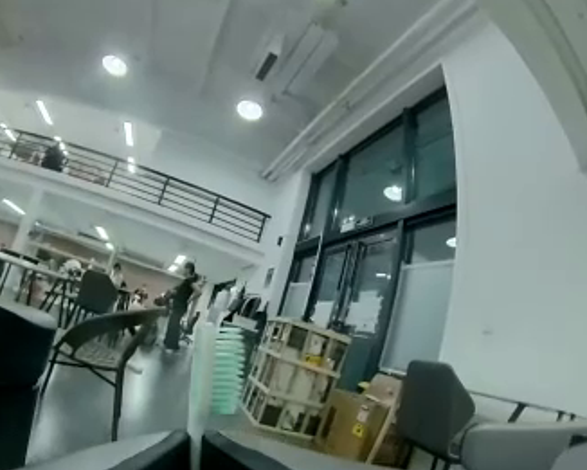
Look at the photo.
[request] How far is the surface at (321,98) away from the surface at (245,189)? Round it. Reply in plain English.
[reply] Straight line: 2.6 m.
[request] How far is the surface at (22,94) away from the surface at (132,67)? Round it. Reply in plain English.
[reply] Straight line: 3.1 m.
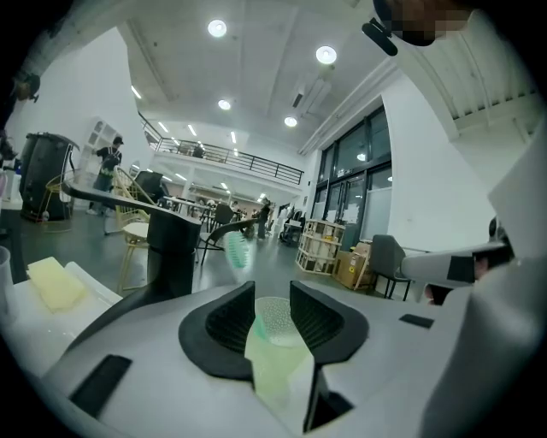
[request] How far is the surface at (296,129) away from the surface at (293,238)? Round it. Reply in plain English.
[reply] Straight line: 4.9 m.
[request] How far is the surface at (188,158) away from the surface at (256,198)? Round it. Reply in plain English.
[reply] Straight line: 4.0 m.
